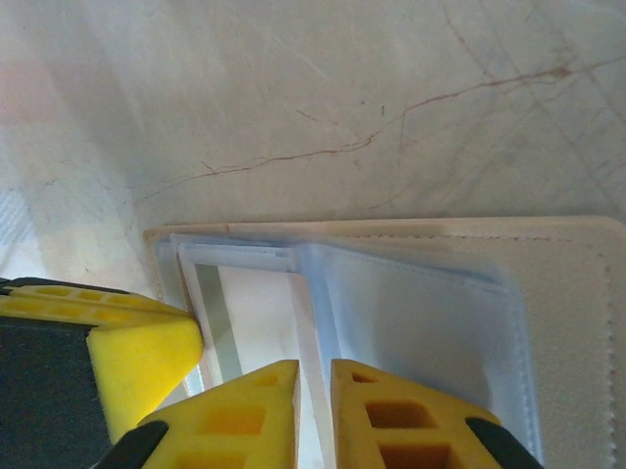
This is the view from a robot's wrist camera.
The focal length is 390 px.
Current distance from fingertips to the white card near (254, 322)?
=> The white card near (254, 322) lies roughly 4 centimeters from the fingertips.
